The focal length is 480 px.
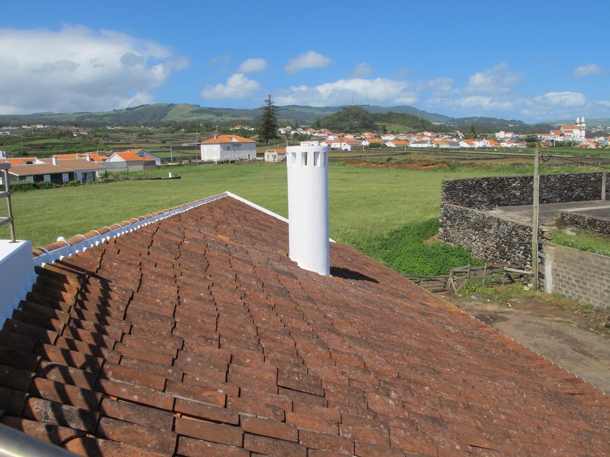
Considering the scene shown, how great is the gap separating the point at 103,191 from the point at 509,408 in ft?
153

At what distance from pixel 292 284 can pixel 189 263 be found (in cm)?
146

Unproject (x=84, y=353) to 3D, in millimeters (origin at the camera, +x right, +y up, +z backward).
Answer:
(-1357, -767, -2975)

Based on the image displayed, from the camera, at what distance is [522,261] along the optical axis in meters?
21.5

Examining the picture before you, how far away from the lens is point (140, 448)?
2.36 meters

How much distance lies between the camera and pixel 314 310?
5664 millimetres

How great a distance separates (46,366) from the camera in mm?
2674

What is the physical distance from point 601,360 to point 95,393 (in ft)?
49.6

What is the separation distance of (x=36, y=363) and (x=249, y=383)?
4.55 feet

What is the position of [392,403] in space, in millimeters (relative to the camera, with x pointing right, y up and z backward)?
(740, -1472, -4074)

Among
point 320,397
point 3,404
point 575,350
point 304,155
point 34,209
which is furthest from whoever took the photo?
point 34,209

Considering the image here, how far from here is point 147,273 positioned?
4.69 metres

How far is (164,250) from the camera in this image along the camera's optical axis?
562 cm

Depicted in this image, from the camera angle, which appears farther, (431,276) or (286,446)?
(431,276)

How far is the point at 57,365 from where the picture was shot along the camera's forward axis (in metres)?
2.73

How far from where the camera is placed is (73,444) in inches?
87.7

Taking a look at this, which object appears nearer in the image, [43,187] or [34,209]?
[34,209]

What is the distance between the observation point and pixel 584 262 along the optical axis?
1752 cm

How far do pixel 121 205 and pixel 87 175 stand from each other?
2955 cm

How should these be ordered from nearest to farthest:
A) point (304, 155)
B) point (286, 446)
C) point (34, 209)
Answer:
point (286, 446)
point (304, 155)
point (34, 209)

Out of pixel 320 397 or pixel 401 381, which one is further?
pixel 401 381

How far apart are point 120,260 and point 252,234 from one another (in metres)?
4.20

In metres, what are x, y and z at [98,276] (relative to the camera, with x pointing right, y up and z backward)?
(-1.80, -0.42, -4.21)
